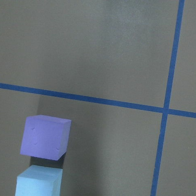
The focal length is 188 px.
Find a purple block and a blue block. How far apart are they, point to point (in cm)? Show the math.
Purple block: at (44, 136), depth ≈ 30.2 cm
Blue block: at (38, 185), depth ≈ 30.0 cm
Offset across the image ≈ 7.9 cm
Depth offset = 30.2 - 30.0 = 0.2 cm
Distance = √(offset across the image² + depth offset²) = √(7.9² + 0.2²) = 7.9 cm
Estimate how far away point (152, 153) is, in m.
0.360
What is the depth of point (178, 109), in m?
0.362
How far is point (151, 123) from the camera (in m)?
0.362
